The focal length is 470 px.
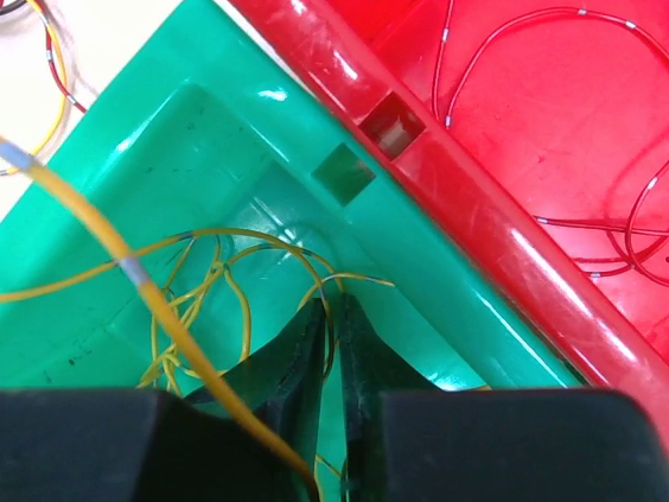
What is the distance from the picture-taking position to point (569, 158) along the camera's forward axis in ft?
0.436

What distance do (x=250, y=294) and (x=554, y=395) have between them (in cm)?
13.6

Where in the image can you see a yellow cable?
[204, 291]

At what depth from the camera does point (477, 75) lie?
0.133 m

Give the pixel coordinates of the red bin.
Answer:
(465, 208)

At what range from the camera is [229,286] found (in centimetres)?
16.2

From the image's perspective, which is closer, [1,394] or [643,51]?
[1,394]

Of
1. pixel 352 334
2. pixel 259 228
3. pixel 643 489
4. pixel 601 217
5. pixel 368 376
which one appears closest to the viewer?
pixel 643 489

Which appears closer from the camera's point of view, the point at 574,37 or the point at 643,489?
the point at 643,489

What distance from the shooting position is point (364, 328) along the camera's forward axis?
0.114m

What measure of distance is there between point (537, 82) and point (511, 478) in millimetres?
127

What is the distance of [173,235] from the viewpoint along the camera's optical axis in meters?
0.148

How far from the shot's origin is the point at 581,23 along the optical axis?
0.125 meters

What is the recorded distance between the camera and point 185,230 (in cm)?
15.1

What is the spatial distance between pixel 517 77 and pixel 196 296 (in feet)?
0.404

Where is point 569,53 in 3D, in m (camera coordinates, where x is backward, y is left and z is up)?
(-0.127, -0.066, 0.055)

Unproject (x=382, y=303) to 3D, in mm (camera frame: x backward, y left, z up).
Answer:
(-157, -16, -17)

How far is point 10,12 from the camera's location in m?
0.151

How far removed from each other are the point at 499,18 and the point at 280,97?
0.250 feet
